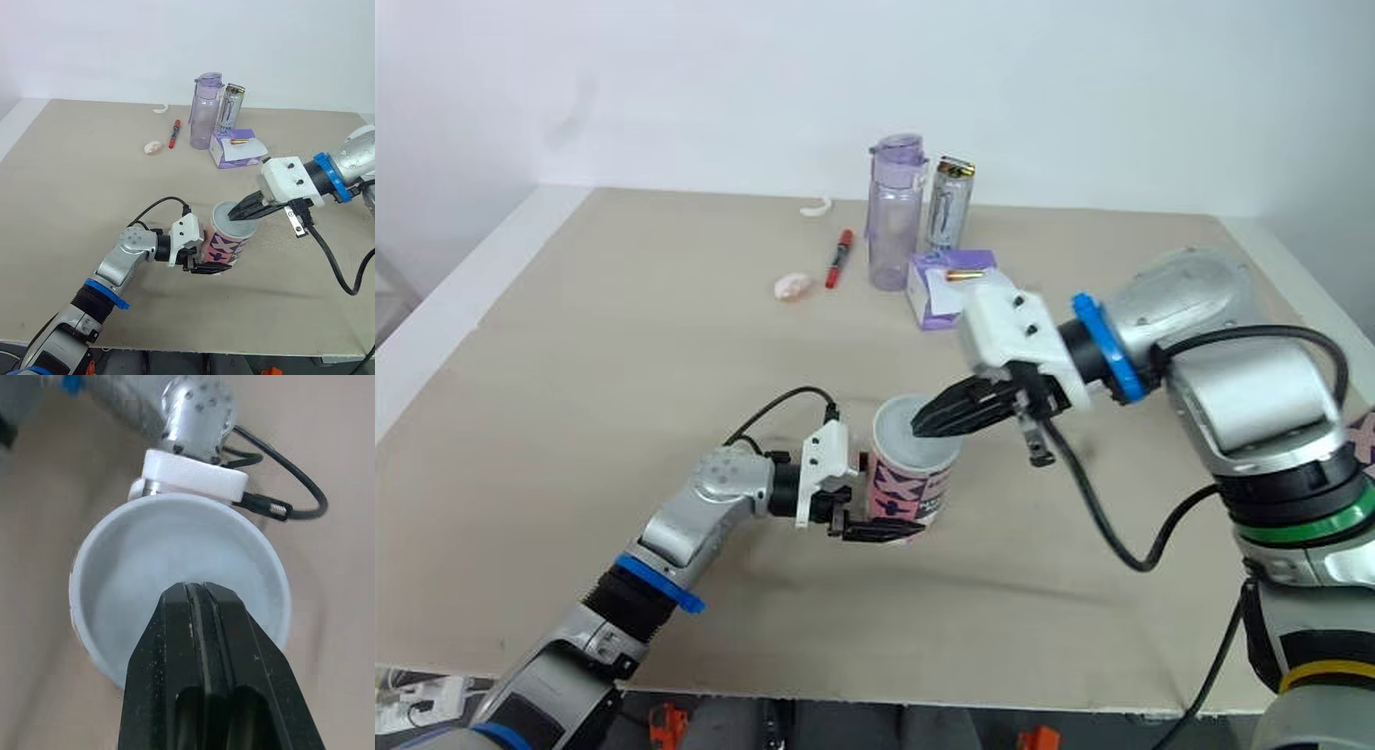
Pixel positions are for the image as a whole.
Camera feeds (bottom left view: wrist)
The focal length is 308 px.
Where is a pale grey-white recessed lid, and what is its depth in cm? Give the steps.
Pixel: (145, 571)
Endpoints: (70, 606), (278, 557)
Size in the image = √((278 − 70)² + (606 − 557)²) = 214 px
True size ≈ 6.6 cm
Distance = focal length × true size / size in the image = 308 × 6.6 / 214 = 9.5 cm
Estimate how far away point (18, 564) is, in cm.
22.5
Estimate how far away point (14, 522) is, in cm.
23.5
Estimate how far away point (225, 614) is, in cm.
7.2
